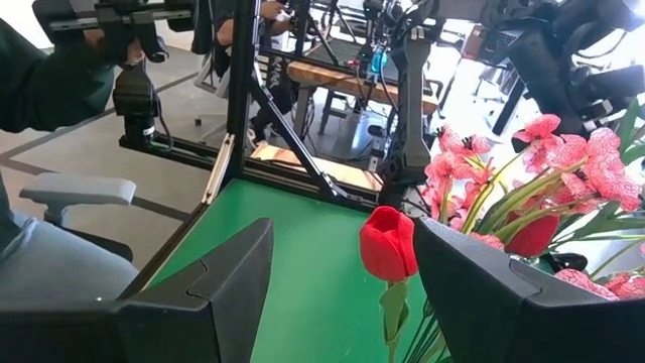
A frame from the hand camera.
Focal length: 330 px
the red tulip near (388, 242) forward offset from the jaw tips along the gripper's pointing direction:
0.048 metres.
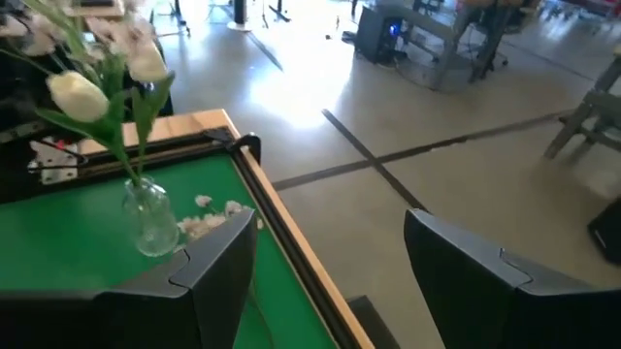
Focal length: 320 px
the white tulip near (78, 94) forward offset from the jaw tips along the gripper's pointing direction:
0.161 metres.
